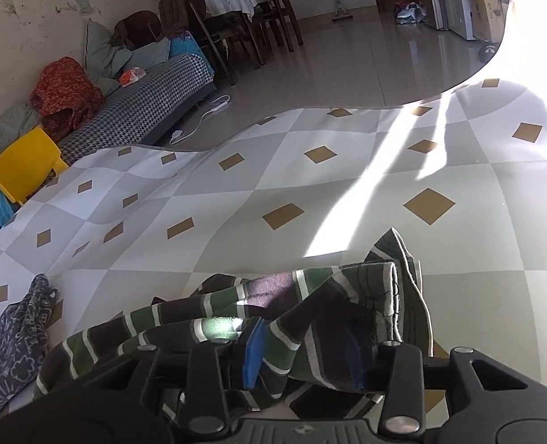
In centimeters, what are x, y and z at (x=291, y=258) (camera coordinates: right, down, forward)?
(1.8, 3.8, 34.5)

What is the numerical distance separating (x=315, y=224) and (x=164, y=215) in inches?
11.66

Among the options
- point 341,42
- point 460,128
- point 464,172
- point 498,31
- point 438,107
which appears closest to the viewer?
point 464,172

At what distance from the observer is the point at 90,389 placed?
0.061 meters

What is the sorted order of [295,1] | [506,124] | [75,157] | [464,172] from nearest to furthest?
[464,172]
[506,124]
[75,157]
[295,1]

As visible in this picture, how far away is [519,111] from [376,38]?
243.9 centimetres

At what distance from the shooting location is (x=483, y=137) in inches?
17.20

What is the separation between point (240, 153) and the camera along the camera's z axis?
2.100 ft

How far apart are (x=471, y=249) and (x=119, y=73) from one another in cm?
238.0

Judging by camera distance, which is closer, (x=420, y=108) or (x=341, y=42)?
(x=420, y=108)

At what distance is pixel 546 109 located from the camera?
1.223 feet

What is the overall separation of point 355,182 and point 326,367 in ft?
1.101

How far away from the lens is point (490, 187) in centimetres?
31.7

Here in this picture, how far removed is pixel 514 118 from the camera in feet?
1.396

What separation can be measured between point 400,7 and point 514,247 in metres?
3.473

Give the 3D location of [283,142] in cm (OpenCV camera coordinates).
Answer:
(1.7, -15.1, 62.1)

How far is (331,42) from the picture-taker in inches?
104.13

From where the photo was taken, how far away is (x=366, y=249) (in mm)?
319

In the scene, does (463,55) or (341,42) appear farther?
(341,42)

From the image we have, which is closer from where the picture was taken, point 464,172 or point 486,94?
point 464,172

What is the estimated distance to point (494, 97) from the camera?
0.484 m

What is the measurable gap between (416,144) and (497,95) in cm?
21.1

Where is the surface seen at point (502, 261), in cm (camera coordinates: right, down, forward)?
(20.2, 3.2, 24.4)
